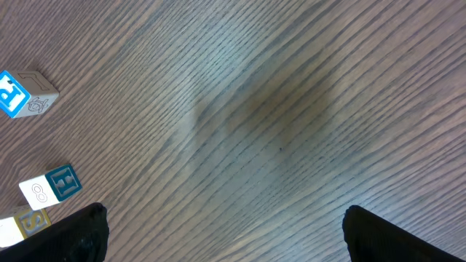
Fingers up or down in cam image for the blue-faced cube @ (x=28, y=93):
Up
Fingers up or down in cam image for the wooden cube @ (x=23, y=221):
Down
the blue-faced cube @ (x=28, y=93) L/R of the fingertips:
Left
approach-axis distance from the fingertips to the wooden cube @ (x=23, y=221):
105 millimeters
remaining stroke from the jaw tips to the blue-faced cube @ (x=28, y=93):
125 millimeters
